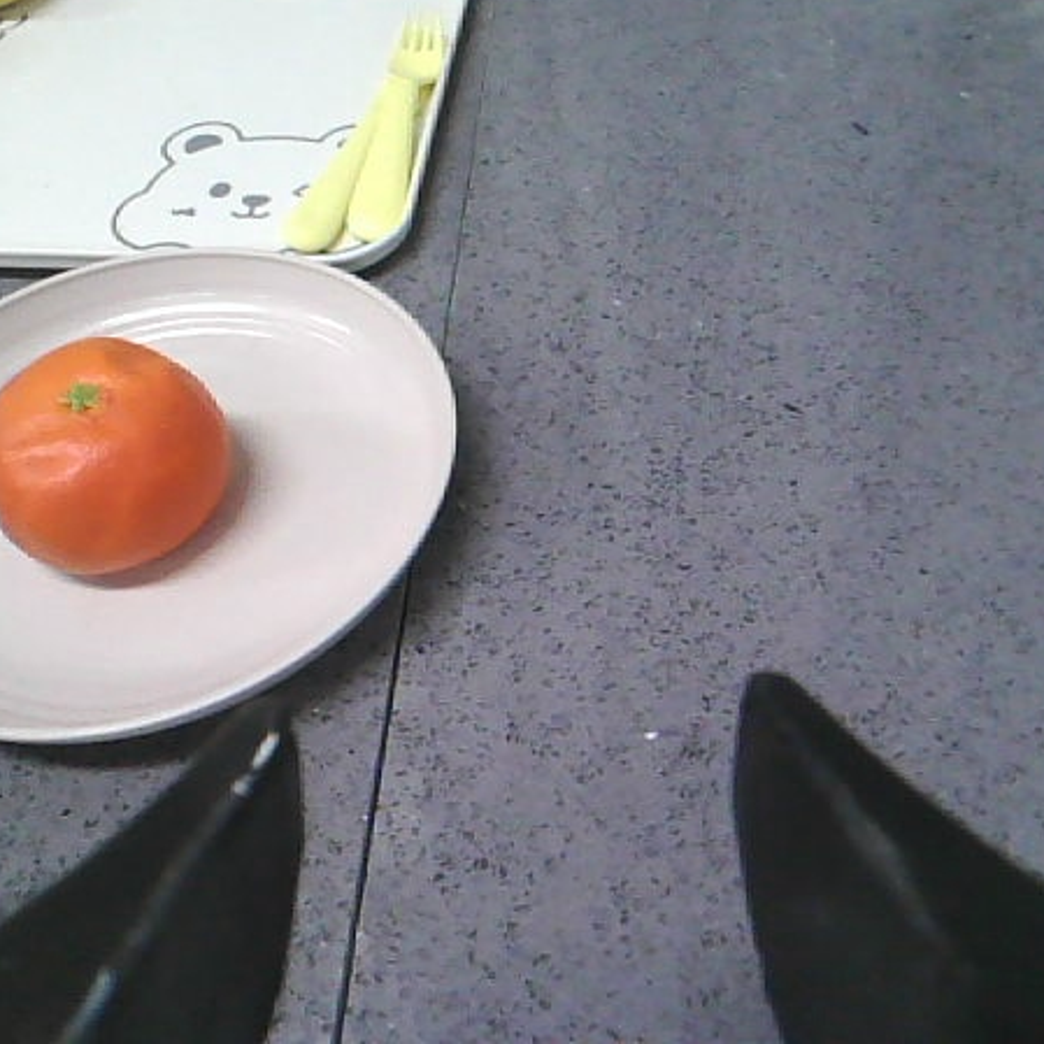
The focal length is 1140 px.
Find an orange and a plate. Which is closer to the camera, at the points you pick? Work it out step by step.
Orange: pixel (103, 454), depth ≈ 32.8 cm
Plate: pixel (331, 463), depth ≈ 37.4 cm
Comparison: 32.8 < 37.4
Closer: orange
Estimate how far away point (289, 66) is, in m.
0.558
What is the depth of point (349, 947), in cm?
26.9
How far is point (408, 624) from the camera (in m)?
0.331
